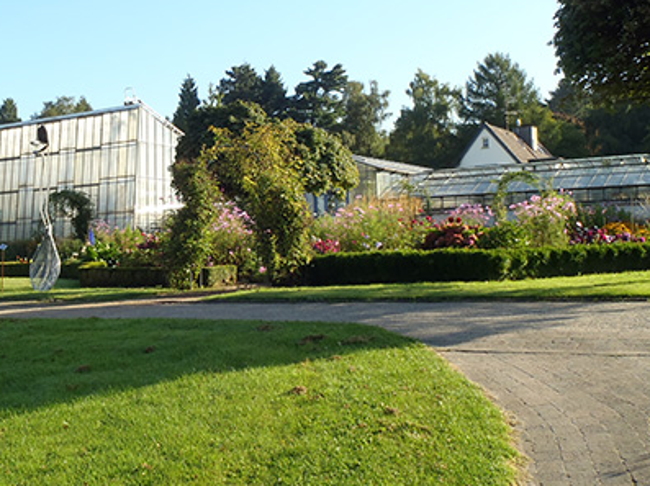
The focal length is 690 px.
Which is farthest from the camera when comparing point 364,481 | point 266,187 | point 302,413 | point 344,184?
point 344,184

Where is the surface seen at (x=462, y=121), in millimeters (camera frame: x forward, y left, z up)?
(57404, -11272, 10055)

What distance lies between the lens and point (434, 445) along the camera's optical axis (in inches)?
156

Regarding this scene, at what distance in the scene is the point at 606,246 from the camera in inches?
593

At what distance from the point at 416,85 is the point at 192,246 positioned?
4690cm

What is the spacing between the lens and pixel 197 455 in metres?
3.78

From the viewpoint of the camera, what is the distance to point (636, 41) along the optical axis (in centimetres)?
1128

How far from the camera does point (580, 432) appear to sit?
174 inches

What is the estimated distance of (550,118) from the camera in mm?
51169

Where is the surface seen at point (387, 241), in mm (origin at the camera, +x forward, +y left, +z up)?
(16621, -1456, 59)

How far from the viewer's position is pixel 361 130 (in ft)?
181

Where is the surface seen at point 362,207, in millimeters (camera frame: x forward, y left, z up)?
(18189, -966, 961)

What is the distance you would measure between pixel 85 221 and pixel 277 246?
15829 mm

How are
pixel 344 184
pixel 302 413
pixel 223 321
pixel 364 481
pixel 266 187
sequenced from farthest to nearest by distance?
pixel 344 184
pixel 266 187
pixel 223 321
pixel 302 413
pixel 364 481

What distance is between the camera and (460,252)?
13.8m

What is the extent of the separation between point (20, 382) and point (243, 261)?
11593mm

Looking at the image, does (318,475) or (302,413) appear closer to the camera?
(318,475)

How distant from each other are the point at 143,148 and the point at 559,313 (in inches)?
972

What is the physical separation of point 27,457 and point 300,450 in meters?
1.53

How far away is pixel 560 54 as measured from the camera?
39.5 ft

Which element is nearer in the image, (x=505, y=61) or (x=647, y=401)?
(x=647, y=401)

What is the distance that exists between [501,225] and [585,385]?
1029 cm

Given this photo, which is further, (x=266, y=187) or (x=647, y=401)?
(x=266, y=187)
